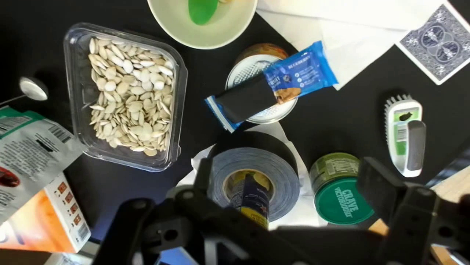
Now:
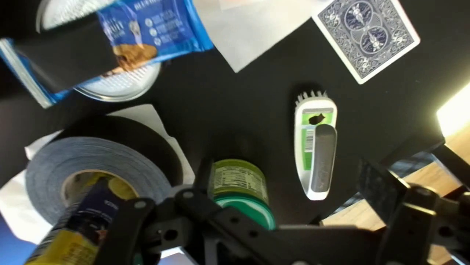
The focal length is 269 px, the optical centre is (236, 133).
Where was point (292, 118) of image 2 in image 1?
[382, 117]
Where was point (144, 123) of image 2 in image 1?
[270, 134]
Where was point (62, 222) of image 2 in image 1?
[239, 203]
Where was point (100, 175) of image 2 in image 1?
[246, 172]
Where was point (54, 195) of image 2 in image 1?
[217, 188]
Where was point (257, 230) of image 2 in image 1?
on the gripper
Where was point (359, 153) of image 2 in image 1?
[443, 138]
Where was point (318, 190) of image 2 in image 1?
[413, 169]
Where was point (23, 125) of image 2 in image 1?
[189, 144]
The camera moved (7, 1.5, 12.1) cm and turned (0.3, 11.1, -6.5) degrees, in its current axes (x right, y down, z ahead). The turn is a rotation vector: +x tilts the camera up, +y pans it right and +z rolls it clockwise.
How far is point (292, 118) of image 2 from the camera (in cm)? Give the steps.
Match in image 1: (382, 117)
Lens distortion: small
With the camera's turn undone = (382, 117) rotated by (-0.3, -11.1, 6.5) degrees = (321, 132)
Parallax in x = 321 - 292 = 29 px
Pixels from centre = 321 - 236 = 85 px
Depth = (focal length * move right - pixels from centre * move ahead) / parallax = (269 * 7 - 85 * 12.1) / 29 = (1883 - 1028.5) / 29 = 854.5 / 29 = 29.5 cm
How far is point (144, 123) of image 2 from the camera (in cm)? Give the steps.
Match in image 1: (270, 134)
Lens distortion: small
With the camera's turn undone = (270, 134) rotated by (-0.3, -11.1, 6.5) degrees = (217, 136)
Parallax in x = 217 - 144 = 73 px
Pixels from centre = 217 - 236 = -19 px
Depth = (focal length * move right - pixels from centre * move ahead) / parallax = (269 * 7 - (-19) * 12.1) / 73 = (1883 - (-229.9)) / 73 = 2112.9 / 73 = 28.9 cm
